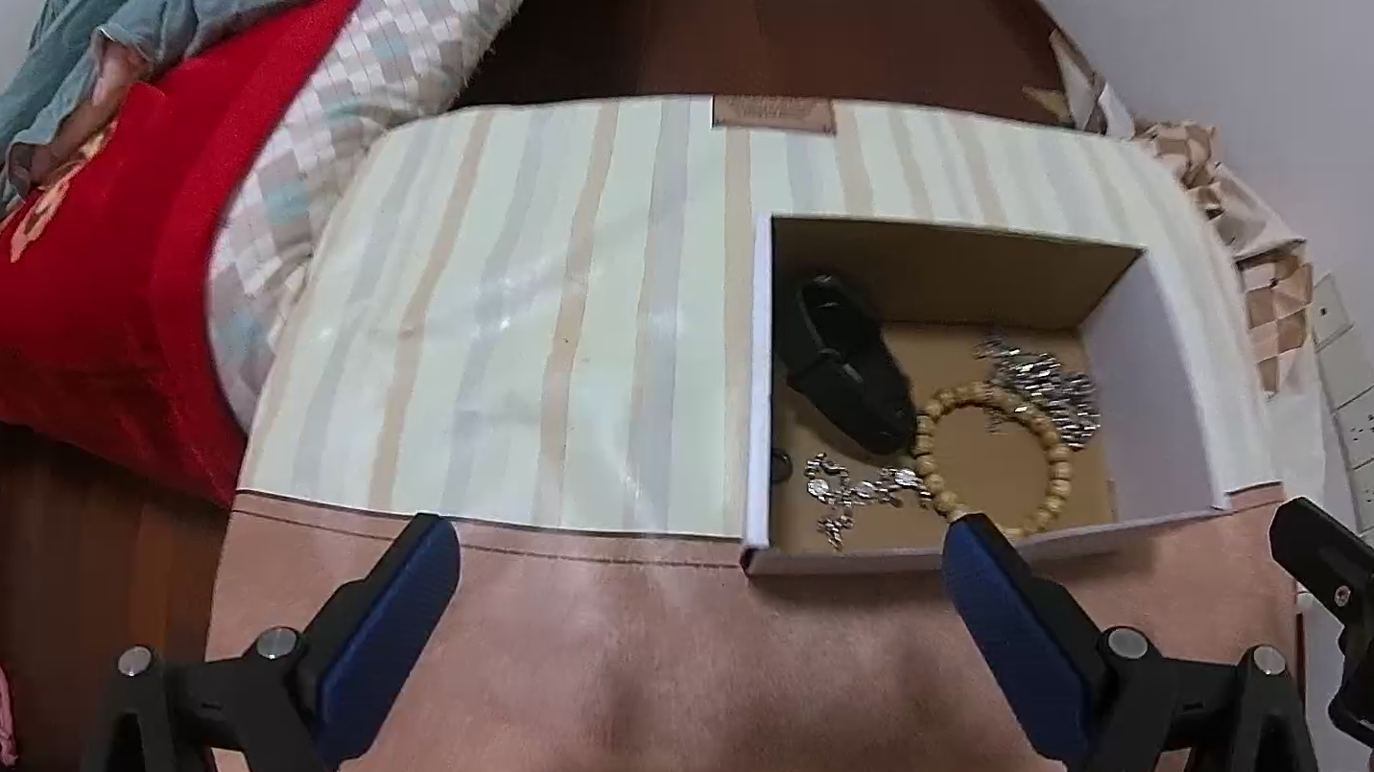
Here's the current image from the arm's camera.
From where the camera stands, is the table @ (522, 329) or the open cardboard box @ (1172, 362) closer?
open cardboard box

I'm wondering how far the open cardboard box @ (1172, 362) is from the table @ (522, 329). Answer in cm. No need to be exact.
29

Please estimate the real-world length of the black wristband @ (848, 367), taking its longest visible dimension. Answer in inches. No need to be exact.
3

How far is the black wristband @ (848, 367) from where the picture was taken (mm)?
208

